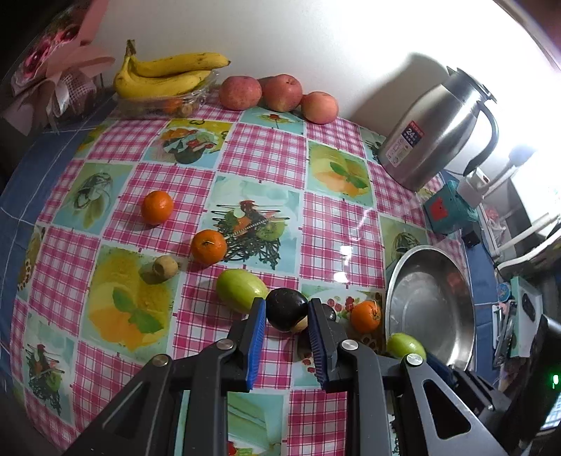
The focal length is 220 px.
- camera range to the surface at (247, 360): 7 centimetres.
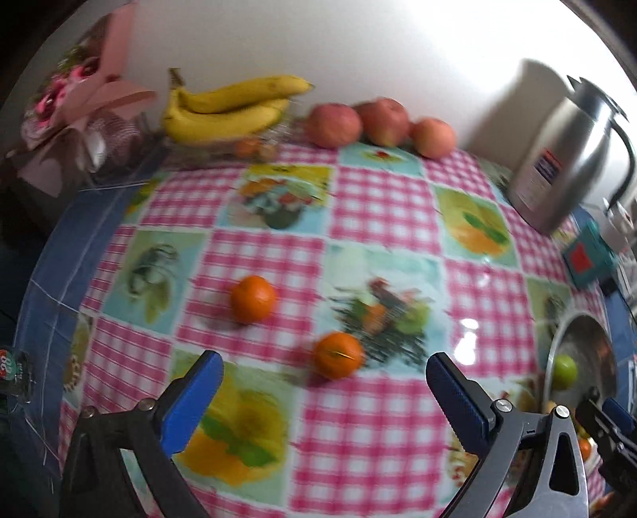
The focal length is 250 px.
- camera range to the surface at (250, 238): 24 centimetres.
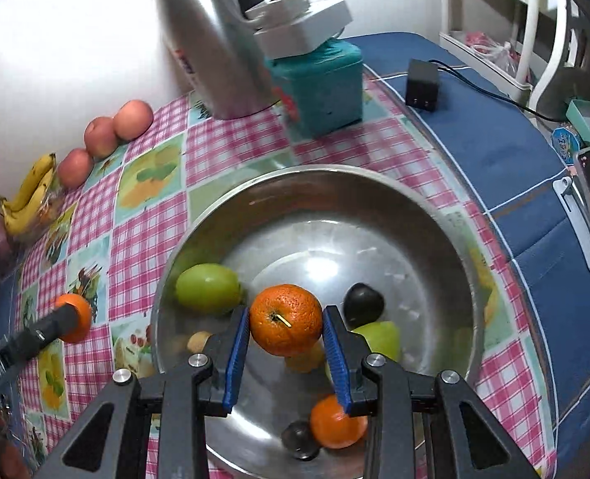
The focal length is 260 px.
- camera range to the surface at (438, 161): 21 centimetres.
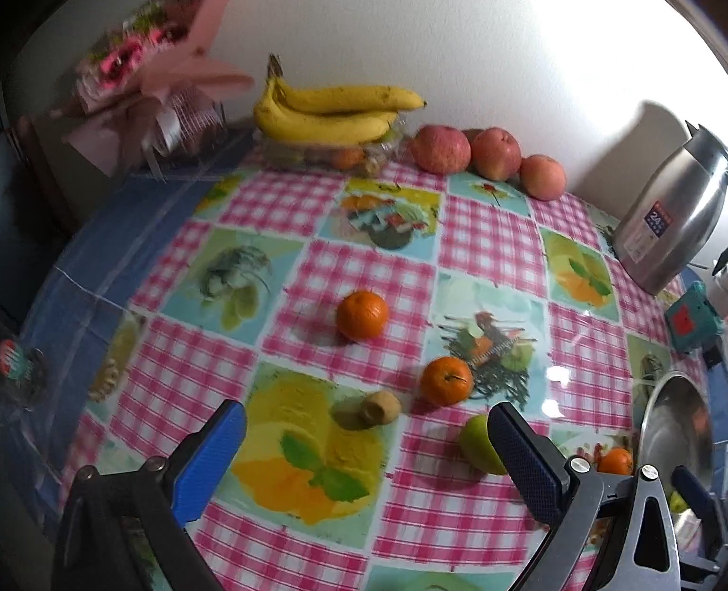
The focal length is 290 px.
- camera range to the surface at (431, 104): 36 centimetres.
